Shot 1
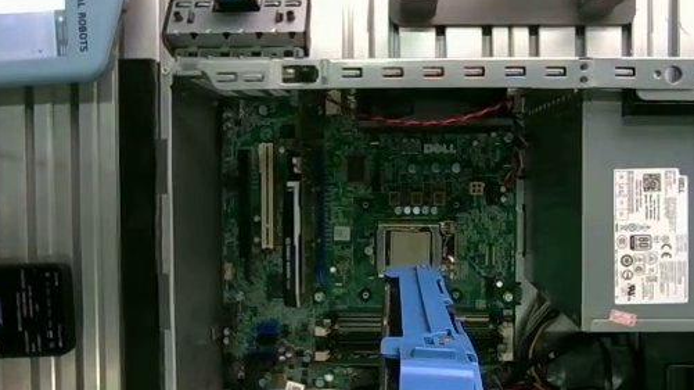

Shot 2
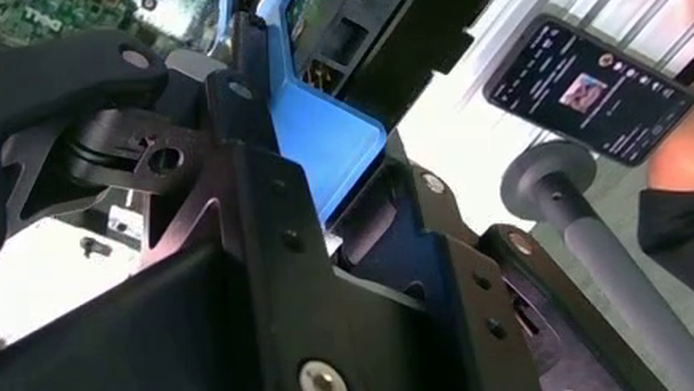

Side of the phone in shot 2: right.
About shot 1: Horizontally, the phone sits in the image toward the left.
